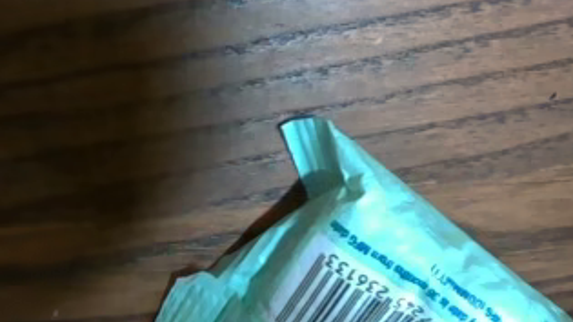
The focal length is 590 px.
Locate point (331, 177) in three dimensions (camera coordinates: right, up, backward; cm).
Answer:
(0.7, -0.3, -9.5)

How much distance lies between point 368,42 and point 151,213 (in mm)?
44

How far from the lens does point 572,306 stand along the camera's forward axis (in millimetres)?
118

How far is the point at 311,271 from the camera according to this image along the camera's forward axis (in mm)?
90

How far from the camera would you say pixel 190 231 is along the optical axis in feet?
0.314

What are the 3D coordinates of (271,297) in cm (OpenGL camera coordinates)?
(-0.2, -2.1, -9.1)

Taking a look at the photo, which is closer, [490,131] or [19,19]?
[19,19]

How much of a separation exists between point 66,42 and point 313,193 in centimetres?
4.3

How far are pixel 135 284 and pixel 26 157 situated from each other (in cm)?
2.6

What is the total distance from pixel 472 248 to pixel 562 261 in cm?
3.3

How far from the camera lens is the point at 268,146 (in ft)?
0.313

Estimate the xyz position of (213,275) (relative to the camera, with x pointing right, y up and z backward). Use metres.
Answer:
(-0.012, -0.019, -0.098)

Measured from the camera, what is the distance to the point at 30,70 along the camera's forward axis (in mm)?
85

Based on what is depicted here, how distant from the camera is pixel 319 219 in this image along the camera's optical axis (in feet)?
0.298

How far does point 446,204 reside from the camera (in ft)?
0.345

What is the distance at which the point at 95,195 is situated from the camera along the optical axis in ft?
0.299

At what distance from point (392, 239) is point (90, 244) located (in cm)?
4.7

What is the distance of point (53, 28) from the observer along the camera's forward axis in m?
0.085

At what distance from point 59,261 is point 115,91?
0.092 feet
